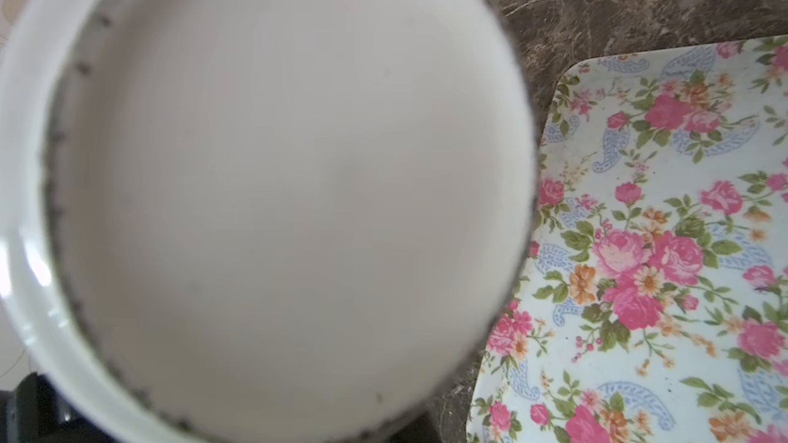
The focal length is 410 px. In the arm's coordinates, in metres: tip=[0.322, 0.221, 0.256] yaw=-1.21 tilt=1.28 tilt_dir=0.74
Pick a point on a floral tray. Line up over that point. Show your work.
Floral tray: pixel (712, 381)
Where the gripper would land: (702, 441)
Gap right in the picture ≈ 0.015 m
Gap up in the picture ≈ 0.024 m
Picture right, in the arm's axes = (cos(yaw), sin(yaw)) = (cos(-1.21), sin(-1.21)) = (0.353, -0.936)
Picture up, in the arm's axes = (-sin(yaw), cos(yaw)) = (0.936, 0.353)
Move = gap right * picture right + gap up * picture up = 0.015 * (0.353, -0.936) + 0.024 * (0.936, 0.353) = (0.028, -0.006) m
Goal = tip + move = (0.322, 0.221) + (0.028, -0.006) = (0.350, 0.215) m
Length of the move = sqrt(0.028^2 + (-0.006)^2) = 0.029 m
Already lined up (within 0.02 m)? 0.029 >= 0.02, so no
